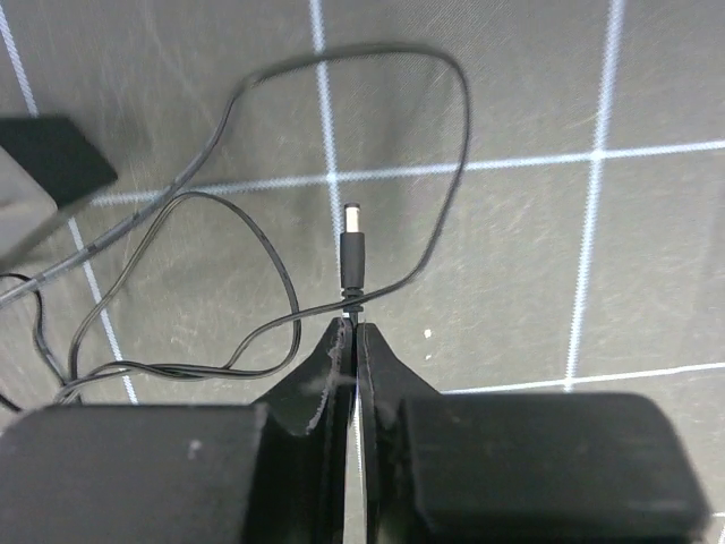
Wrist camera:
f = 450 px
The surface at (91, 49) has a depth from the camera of 151 millimeters.
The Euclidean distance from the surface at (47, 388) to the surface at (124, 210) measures 99 millimeters.
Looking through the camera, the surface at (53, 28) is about 148 millimeters away.
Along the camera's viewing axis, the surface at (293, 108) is 161 millimeters out.
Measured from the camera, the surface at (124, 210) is 173 millimeters away.
